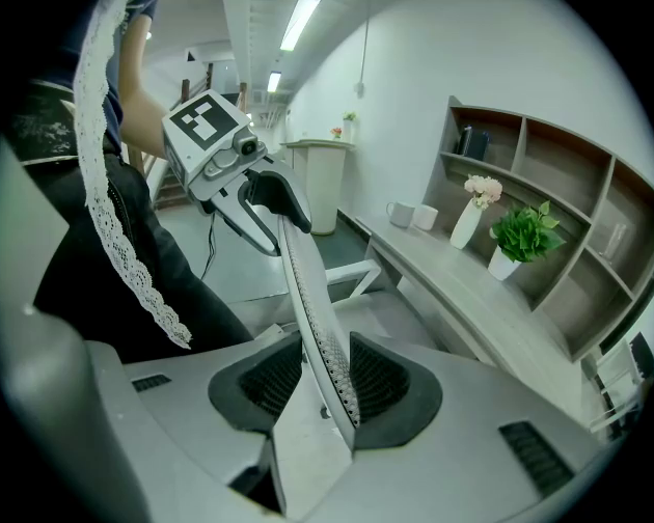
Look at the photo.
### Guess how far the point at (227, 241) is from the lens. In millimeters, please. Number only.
1279

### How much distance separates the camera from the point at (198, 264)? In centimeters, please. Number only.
104.5

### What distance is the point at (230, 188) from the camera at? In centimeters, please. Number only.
15.4

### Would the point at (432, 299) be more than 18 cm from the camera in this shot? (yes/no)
Yes

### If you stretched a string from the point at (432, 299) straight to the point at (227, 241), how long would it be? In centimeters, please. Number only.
152.2

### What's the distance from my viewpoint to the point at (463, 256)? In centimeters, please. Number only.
47.3

